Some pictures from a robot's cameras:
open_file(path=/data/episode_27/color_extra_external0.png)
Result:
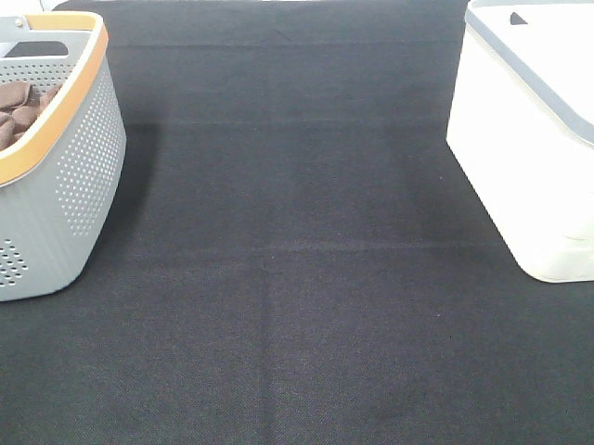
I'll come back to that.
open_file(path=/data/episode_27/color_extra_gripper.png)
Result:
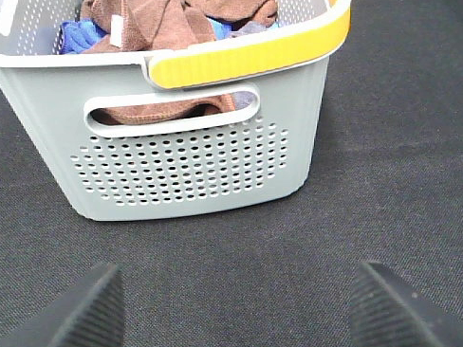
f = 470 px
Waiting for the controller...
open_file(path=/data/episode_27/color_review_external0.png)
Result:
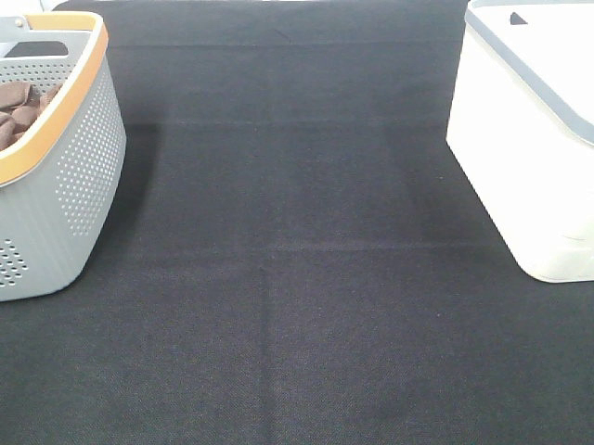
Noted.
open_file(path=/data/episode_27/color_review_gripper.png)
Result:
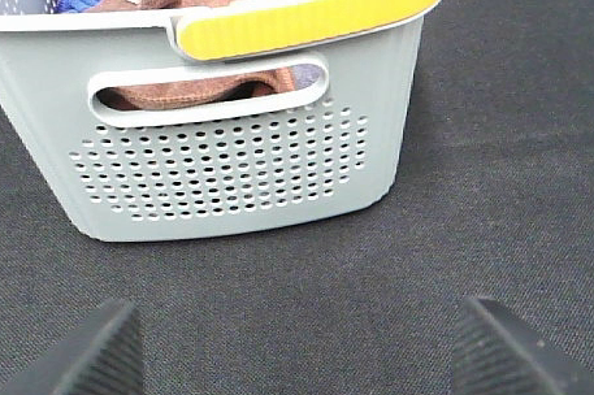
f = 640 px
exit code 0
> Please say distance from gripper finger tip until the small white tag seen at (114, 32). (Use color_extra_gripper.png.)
382 mm
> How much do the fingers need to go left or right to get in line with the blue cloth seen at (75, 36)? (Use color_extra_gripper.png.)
left by 162 mm
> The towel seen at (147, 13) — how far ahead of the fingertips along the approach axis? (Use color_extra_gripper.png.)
405 mm
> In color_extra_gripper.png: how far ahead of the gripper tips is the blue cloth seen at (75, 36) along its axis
415 mm
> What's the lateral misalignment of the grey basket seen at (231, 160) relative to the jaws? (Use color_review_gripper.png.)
left by 33 mm
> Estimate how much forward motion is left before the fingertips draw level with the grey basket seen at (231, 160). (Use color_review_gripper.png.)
250 mm
